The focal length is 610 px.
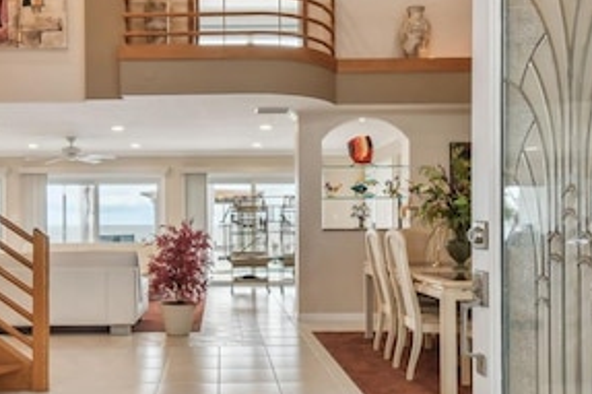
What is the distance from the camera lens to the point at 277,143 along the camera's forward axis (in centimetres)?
1002

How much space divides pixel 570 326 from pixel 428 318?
8.59 feet

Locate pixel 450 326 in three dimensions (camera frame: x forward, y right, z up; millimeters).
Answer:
(3639, 864, -746)

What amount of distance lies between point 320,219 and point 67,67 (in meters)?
3.03

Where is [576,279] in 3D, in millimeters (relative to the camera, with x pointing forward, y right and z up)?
(1454, 618, -185)

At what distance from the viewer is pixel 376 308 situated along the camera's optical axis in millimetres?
5377

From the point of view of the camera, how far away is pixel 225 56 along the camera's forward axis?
533cm

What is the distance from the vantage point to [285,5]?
6.75 m

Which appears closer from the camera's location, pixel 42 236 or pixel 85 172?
pixel 42 236

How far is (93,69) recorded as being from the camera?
218 inches

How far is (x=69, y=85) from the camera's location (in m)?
5.60

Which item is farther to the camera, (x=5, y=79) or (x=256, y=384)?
(x=5, y=79)

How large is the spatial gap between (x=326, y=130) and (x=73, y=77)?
2.71 metres

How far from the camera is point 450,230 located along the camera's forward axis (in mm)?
4096

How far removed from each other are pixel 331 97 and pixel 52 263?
10.1 ft

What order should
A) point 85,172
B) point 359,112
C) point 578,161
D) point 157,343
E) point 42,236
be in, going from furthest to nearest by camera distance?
point 85,172, point 359,112, point 157,343, point 42,236, point 578,161

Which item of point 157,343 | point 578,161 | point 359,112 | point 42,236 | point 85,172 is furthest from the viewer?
point 85,172

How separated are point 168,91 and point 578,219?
14.7 ft

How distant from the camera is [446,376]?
3.64m

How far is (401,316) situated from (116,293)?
2512mm

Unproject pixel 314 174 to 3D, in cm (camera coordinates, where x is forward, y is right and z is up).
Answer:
(661, 16, 24)

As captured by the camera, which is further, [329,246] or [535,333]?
[329,246]

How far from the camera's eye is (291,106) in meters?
6.08
